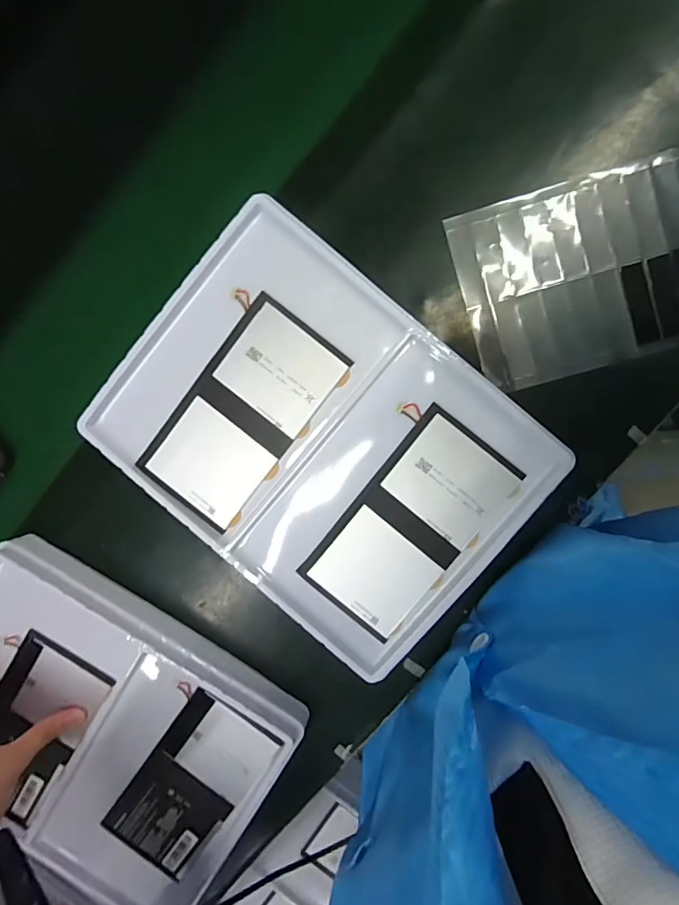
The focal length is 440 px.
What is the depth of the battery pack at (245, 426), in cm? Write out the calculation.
Edge pixels: (308, 329), (177, 500)
True size ≈ 17.2 cm
Size in the image = √((308 − 177)² + (500 − 329)²) = 215 px
Distance = focal length × true size ÷ size in the image = 440 × 17.2 ÷ 215 = 35.2 cm
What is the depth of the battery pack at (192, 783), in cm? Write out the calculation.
Edge pixels: (241, 713), (140, 856)
True size ≈ 16.0 cm
Size in the image = √((241 − 140)² + (856 − 713)²) = 175 px
Distance = focal length × true size ÷ size in the image = 440 × 16.0 ÷ 175 = 40.2 cm
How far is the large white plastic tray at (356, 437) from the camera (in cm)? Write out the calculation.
Edge pixels: (165, 303), (484, 571)
True size ≈ 33.0 cm
Size in the image = √((484 − 165)² + (571 − 303)²) = 417 px
Distance = focal length × true size ÷ size in the image = 440 × 33.0 ÷ 417 = 34.8 cm
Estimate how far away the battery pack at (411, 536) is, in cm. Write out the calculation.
Edge pixels: (482, 441), (345, 612)
True size ≈ 17.4 cm
Size in the image = √((482 − 345)² + (612 − 441)²) = 219 px
Distance = focal length × true size ÷ size in the image = 440 × 17.4 ÷ 219 = 35.0 cm
